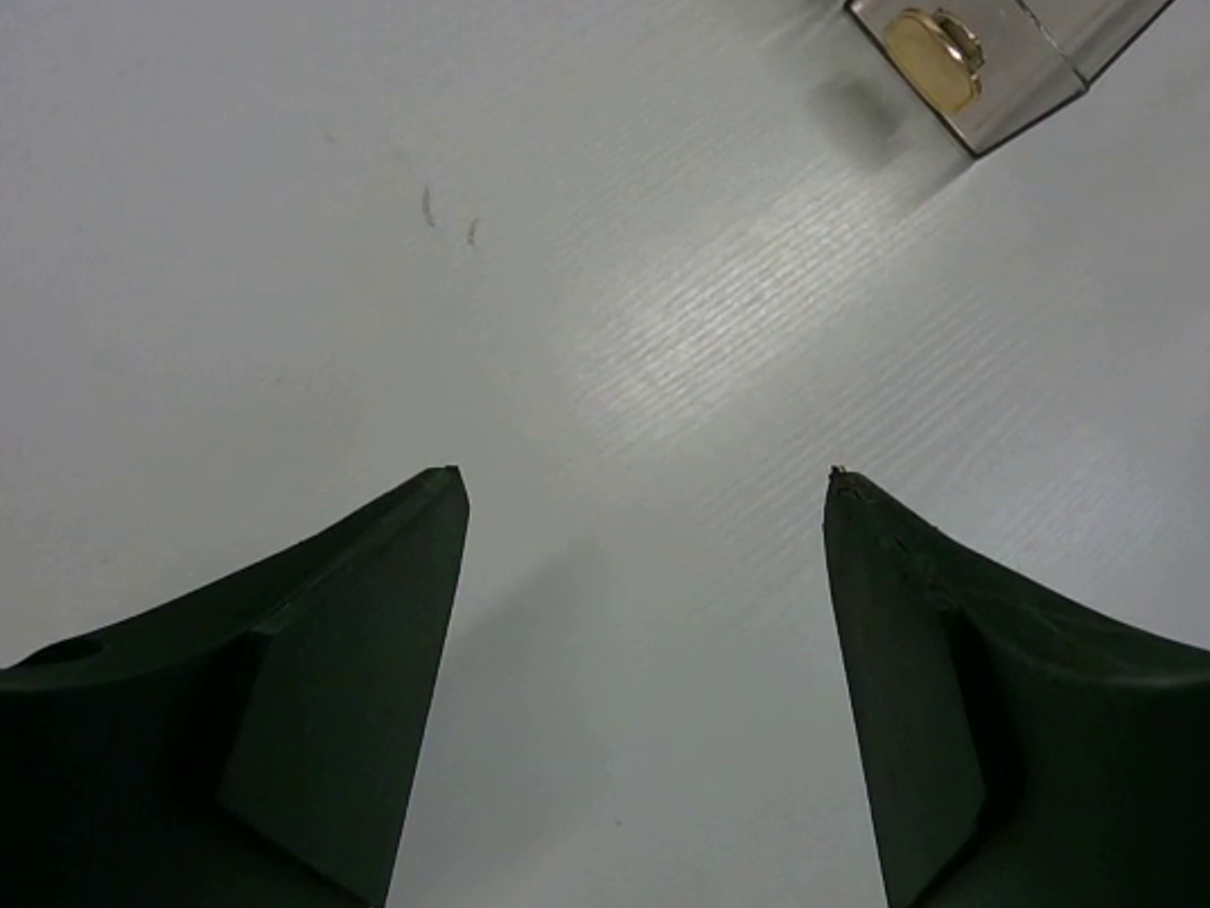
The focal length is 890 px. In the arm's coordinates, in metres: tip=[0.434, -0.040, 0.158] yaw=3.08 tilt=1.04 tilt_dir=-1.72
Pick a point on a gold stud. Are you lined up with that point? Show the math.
Gold stud: at (935, 53)
Spot straight below the gripper: (587, 510)
Offset right in the image ≈ 0.111 m
Offset up in the image ≈ 0.148 m
Image right, in the arm's axes = (cos(yaw), sin(yaw)) = (cos(3.08), sin(3.08)) = (-0.998, 0.062)
Image up, in the arm's axes = (-sin(yaw), cos(yaw)) = (-0.062, -0.998)
Move = offset right × image right + offset up × image up = 0.111 × (-0.998, 0.062) + 0.148 × (-0.062, -0.998) = (-0.120, -0.141) m
New position = tip + move = (0.434, -0.040) + (-0.120, -0.141) = (0.314, -0.181) m
Length of the move = √((-0.120)² + (-0.141)²) = 0.185 m
Lined up (within 0.02 m)? 0.185 ≥ 0.02, so no
